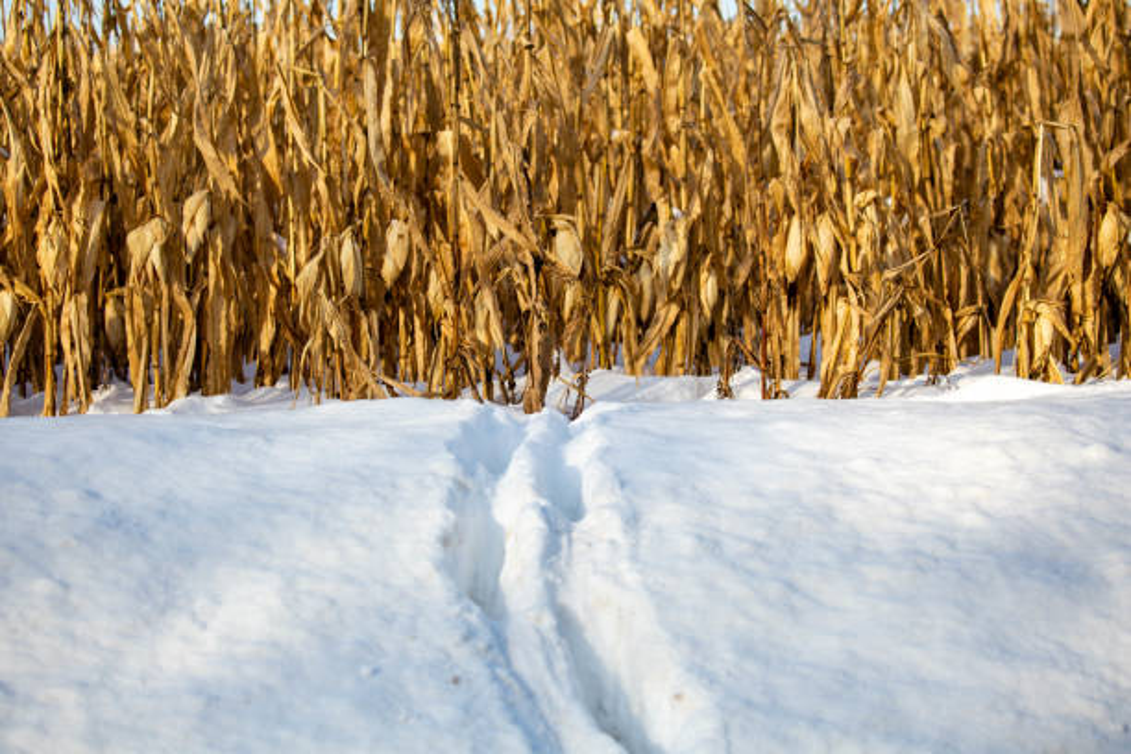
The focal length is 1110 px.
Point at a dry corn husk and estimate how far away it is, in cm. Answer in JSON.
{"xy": [196, 220], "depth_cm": 332.8}
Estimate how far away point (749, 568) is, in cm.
193.0
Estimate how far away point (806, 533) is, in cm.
200.4
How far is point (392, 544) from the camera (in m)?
1.961
